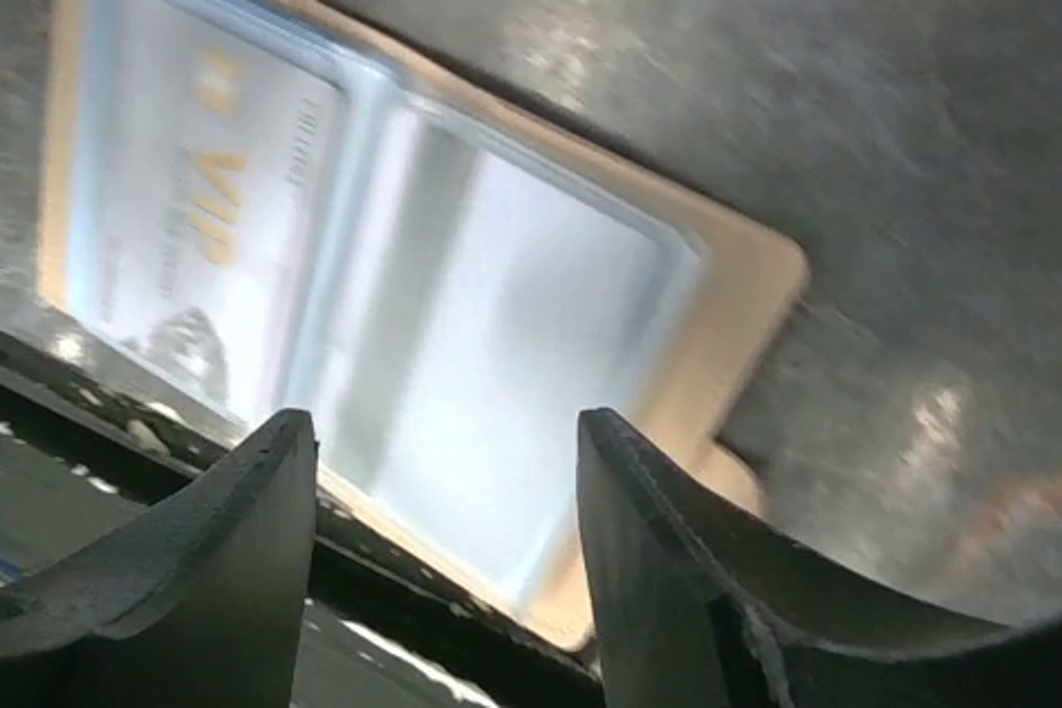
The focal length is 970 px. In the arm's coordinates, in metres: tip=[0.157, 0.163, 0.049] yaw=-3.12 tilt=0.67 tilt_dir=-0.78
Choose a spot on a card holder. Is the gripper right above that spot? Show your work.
Card holder: pixel (455, 281)
Going straight down, the gripper lands at: (537, 344)
Offset right in the image ≈ -0.016 m
Offset up in the image ≈ 0.010 m
Image right, in the arm's axes = (cos(yaw), sin(yaw)) = (cos(-3.12), sin(-3.12)) = (-1.000, -0.022)
Image up, in the arm's axes = (-sin(yaw), cos(yaw)) = (0.022, -1.000)
Move = offset right * image right + offset up * image up = -0.016 * (-1.000, -0.022) + 0.010 * (0.022, -1.000) = (0.016, -0.010) m
New position = tip + move = (0.157, 0.163) + (0.016, -0.010) = (0.173, 0.153) m
Distance to move = sqrt(0.016^2 + (-0.010)^2) = 0.019 m
Lined up (within 0.02 m)? 0.019 < 0.02, so yes
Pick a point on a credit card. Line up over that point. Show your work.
Credit card: pixel (225, 117)
Going straight down, the gripper lands at: (537, 344)
Offset right in the image ≈ -0.066 m
Offset up in the image ≈ 0.035 m
Image right, in the arm's axes = (cos(yaw), sin(yaw)) = (cos(-3.12), sin(-3.12)) = (-1.000, -0.022)
Image up, in the arm's axes = (-sin(yaw), cos(yaw)) = (0.022, -1.000)
Move = offset right * image right + offset up * image up = -0.066 * (-1.000, -0.022) + 0.035 * (0.022, -1.000) = (0.067, -0.034) m
New position = tip + move = (0.157, 0.163) + (0.067, -0.034) = (0.224, 0.129) m
Distance to move = sqrt(0.067^2 + (-0.034)^2) = 0.075 m
Lined up to begin with (within 0.02 m)? 0.075 >= 0.02, so no
